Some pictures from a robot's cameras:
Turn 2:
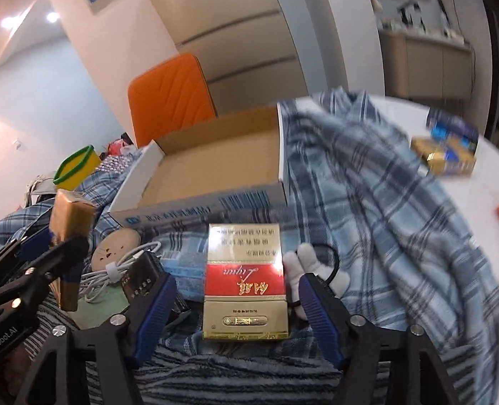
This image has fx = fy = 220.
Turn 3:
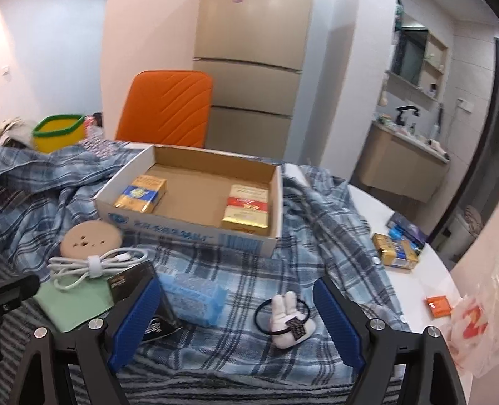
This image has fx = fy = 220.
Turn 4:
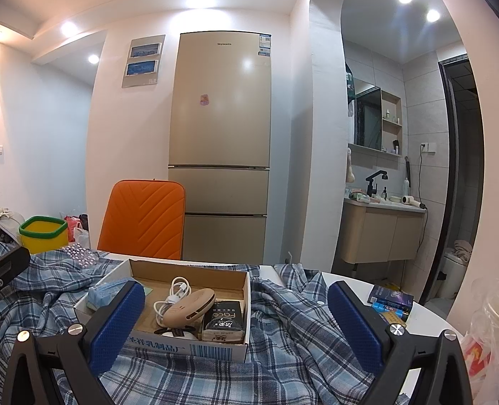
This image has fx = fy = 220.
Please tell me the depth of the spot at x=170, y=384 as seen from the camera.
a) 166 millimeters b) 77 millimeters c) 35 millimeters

a

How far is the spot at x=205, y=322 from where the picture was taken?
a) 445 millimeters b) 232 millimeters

b

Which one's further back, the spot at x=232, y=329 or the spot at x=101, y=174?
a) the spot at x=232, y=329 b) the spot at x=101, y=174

b

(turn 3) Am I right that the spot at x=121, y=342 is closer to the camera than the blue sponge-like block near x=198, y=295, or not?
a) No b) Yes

b

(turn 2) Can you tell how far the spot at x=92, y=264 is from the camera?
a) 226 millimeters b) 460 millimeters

a

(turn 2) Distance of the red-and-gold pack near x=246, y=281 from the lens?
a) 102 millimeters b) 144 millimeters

b

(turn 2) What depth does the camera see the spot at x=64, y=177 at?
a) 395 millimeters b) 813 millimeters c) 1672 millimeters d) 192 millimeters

a

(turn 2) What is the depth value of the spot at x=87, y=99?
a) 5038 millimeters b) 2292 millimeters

b

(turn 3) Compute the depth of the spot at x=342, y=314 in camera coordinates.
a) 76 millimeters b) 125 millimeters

a

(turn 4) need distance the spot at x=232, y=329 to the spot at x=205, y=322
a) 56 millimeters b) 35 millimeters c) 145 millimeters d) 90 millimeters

b

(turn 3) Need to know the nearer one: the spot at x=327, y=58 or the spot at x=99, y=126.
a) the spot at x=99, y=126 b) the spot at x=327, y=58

b

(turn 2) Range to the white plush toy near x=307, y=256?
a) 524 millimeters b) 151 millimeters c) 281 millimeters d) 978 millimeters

b

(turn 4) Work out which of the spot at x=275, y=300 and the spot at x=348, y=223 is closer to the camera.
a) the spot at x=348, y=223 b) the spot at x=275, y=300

b

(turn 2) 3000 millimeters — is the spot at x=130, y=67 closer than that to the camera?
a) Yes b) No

a

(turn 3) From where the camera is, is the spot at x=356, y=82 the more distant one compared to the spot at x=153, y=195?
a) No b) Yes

b

